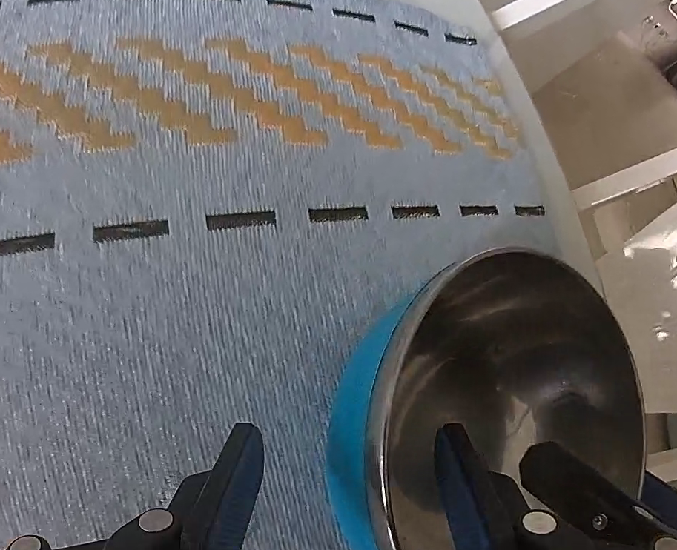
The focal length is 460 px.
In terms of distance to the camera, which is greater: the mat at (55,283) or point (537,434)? point (537,434)
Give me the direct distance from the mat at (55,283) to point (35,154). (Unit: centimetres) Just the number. 5
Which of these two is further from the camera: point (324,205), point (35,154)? point (324,205)
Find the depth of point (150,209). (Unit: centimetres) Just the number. 15
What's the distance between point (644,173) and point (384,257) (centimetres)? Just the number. 41
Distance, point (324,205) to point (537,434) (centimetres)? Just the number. 13
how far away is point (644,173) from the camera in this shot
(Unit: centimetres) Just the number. 42
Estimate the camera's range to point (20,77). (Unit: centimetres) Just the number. 14
